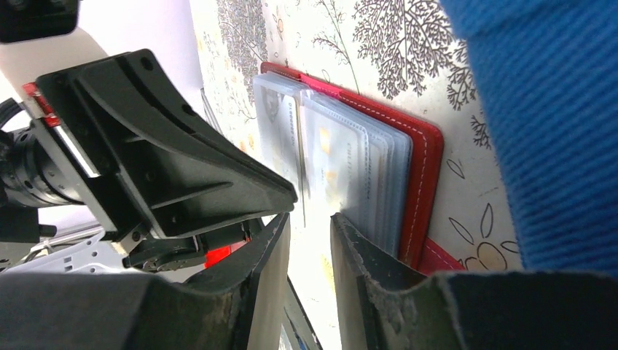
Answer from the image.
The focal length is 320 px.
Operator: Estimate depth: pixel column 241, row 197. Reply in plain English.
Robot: It's 0.176 m away.
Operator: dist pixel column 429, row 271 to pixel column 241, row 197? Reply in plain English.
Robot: That's roughly 0.105 m.
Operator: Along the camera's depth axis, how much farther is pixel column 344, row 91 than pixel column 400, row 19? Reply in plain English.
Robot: Around 0.040 m deeper.
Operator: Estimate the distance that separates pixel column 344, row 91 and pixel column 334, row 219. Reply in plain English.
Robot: It comes to 0.056 m.
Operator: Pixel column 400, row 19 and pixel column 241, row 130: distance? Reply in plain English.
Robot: About 0.285 m.
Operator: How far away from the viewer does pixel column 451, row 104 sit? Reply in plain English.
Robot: Looks like 0.089 m.
